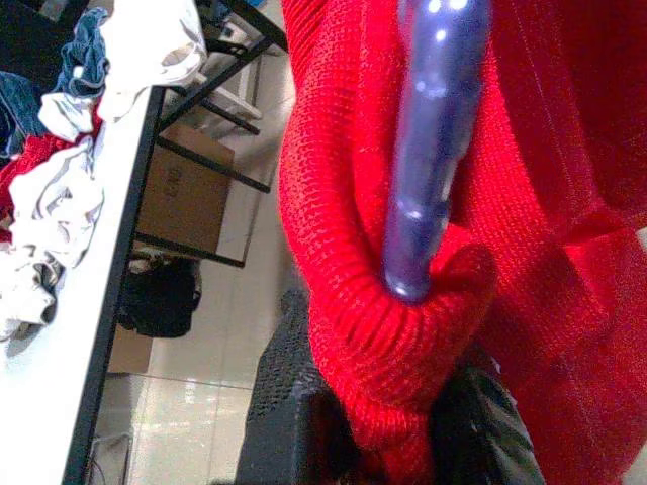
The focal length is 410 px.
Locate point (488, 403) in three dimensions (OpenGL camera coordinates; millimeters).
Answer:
(24, -24, -60)

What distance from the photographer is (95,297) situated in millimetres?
490

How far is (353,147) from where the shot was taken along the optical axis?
0.200 ft

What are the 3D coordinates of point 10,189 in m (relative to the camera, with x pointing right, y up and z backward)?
(-0.463, 0.079, -0.597)

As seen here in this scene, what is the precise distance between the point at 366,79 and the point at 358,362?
0.134ft

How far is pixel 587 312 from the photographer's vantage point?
0.292 ft

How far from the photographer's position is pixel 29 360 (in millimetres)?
602

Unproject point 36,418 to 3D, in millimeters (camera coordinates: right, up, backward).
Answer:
(-363, -222, -512)

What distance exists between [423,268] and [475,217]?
0.106 feet

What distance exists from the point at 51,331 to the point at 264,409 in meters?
0.641

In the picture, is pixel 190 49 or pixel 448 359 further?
pixel 190 49

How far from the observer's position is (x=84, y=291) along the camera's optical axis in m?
0.524

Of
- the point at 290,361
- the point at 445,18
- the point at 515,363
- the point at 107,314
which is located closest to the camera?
the point at 445,18

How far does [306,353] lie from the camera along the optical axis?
0.066m

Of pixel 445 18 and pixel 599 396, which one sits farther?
pixel 599 396

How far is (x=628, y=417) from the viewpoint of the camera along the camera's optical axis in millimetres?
104

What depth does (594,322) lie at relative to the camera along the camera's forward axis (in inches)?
3.54

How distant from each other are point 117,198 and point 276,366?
1.795ft

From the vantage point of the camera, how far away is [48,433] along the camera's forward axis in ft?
1.546

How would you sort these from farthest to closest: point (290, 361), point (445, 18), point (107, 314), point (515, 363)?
point (107, 314)
point (515, 363)
point (290, 361)
point (445, 18)

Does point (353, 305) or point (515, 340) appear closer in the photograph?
point (353, 305)

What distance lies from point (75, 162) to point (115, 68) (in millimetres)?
162

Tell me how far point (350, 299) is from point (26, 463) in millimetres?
622
